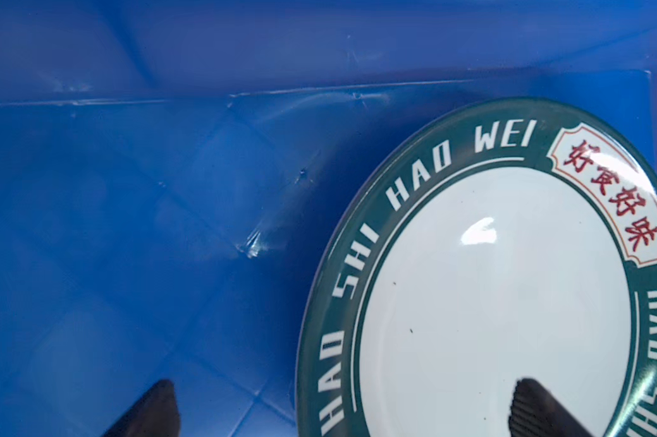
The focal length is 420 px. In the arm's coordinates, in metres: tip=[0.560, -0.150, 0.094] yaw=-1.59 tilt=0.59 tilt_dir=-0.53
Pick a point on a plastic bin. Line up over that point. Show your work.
Plastic bin: pixel (79, 110)
Where the gripper would land: (302, 335)
Gap right in the image ≈ -0.069 m
Gap up in the image ≈ 0.067 m
Image right, in the arm's axes = (cos(yaw), sin(yaw)) = (cos(-1.59), sin(-1.59)) = (-0.019, -1.000)
Image up, in the arm's axes = (-sin(yaw), cos(yaw)) = (1.000, -0.019)
Move = gap right × image right + gap up × image up = -0.069 × (-0.019, -1.000) + 0.067 × (1.000, -0.019) = (0.068, 0.068) m
New position = tip + move = (0.560, -0.150) + (0.068, 0.068) = (0.628, -0.082) m
Distance to move = √(0.068² + 0.068²) = 0.096 m
Lined up before the move (within 0.02 m)? 0.096 ≥ 0.02, so no
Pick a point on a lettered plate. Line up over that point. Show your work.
Lettered plate: pixel (505, 266)
Where the gripper would land: (302, 335)
Gap right in the image ≈ 0.091 m
Gap up in the image ≈ 0.011 m
Image right, in the arm's axes = (cos(yaw), sin(yaw)) = (cos(-1.59), sin(-1.59)) = (-0.019, -1.000)
Image up, in the arm's axes = (-sin(yaw), cos(yaw)) = (1.000, -0.019)
Move = gap right × image right + gap up × image up = 0.091 × (-0.019, -1.000) + 0.011 × (1.000, -0.019) = (0.009, -0.091) m
New position = tip + move = (0.560, -0.150) + (0.009, -0.091) = (0.569, -0.241) m
Distance to move = √(0.009² + (-0.091)²) = 0.091 m
Lined up before the move (within 0.02 m)? 0.091 ≥ 0.02, so no
